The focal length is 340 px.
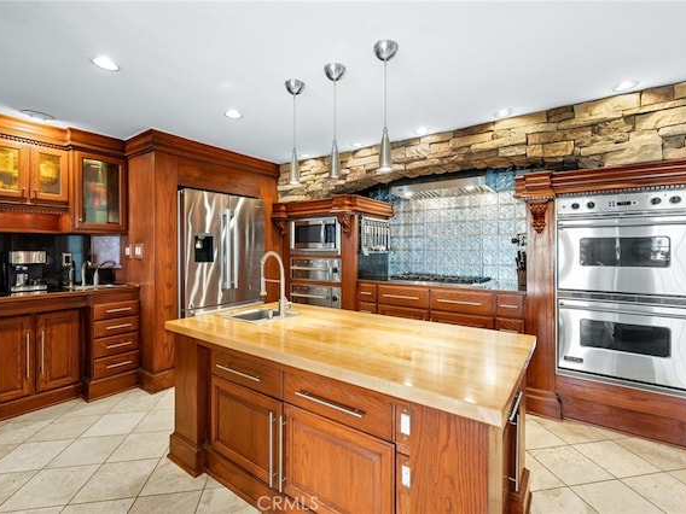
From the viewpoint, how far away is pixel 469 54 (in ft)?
6.66

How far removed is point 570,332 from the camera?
8.71 ft

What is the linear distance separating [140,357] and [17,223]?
168 cm

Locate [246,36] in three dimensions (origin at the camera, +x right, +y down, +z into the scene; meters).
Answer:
(-0.52, -1.20, 1.90)

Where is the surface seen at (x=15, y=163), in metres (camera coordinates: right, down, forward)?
(-2.91, -0.83, 3.14)

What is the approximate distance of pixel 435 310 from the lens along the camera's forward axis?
3.33 metres

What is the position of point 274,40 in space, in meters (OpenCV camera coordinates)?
(-0.38, -1.20, 1.92)

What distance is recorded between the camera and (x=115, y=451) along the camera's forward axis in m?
2.39

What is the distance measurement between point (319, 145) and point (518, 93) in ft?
6.72

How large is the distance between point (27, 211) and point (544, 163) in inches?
186

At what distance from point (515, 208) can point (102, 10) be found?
11.5 feet

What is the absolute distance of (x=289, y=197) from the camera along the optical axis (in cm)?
467

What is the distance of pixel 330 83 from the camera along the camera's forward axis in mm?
2408

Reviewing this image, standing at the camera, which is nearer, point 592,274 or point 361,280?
point 592,274

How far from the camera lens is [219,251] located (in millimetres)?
3867

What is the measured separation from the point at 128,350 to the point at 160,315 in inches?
19.9

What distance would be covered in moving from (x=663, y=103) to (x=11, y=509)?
15.5 ft

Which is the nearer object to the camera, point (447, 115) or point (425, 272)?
point (447, 115)

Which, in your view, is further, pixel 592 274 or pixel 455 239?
pixel 455 239

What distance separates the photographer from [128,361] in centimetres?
347

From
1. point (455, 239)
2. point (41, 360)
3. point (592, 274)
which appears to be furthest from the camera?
point (455, 239)

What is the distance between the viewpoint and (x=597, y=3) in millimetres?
1601

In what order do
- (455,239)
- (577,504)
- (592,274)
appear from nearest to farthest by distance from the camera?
(577,504) → (592,274) → (455,239)
